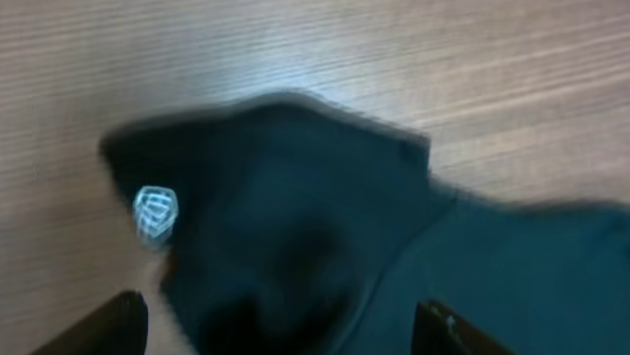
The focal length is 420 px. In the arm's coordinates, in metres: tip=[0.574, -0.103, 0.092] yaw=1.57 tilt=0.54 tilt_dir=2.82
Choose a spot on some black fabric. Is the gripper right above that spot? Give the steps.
Black fabric: pixel (324, 237)
Where the gripper would land: (241, 251)
Error right in the picture ≈ 0.037 m
Error up in the picture ≈ 0.006 m
Picture right, in the arm's axes = (cos(yaw), sin(yaw)) = (cos(1.57), sin(1.57)) = (0.001, 1.000)
Picture up, in the arm's axes = (-sin(yaw), cos(yaw)) = (-1.000, 0.001)
Move = error right × picture right + error up × picture up = 0.037 × (0.001, 1.000) + 0.006 × (-1.000, 0.001) = (-0.006, 0.037) m
New position = tip + move = (0.574, -0.103) + (-0.006, 0.037) = (0.568, -0.066) m
Length of the move = √((-0.006)² + 0.037²) = 0.037 m
Lined up (within 0.02 m)? 0.037 ≥ 0.02, so no
